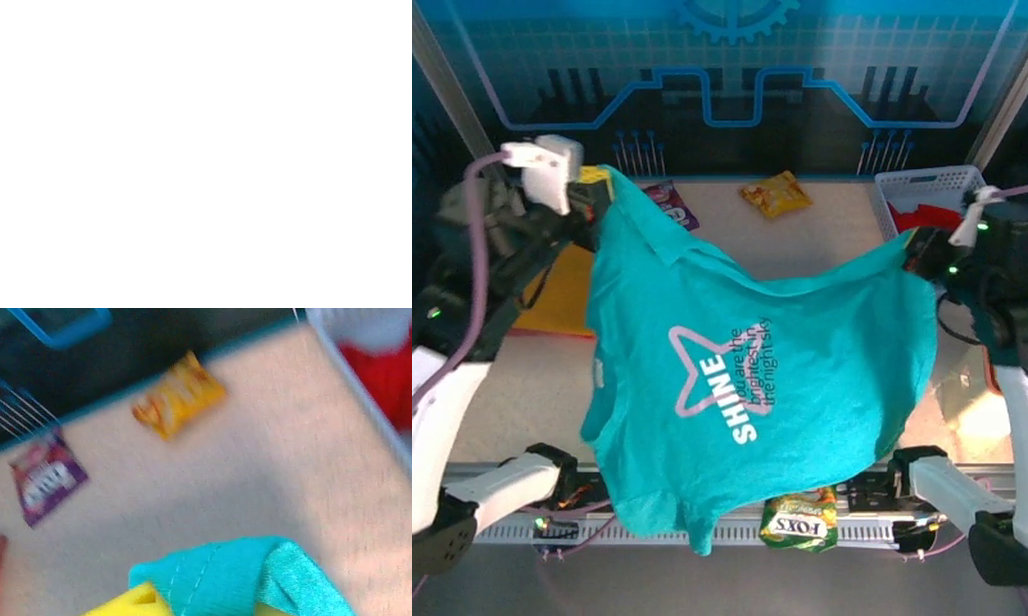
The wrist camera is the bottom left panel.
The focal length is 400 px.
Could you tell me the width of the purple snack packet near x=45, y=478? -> 12.6 centimeters
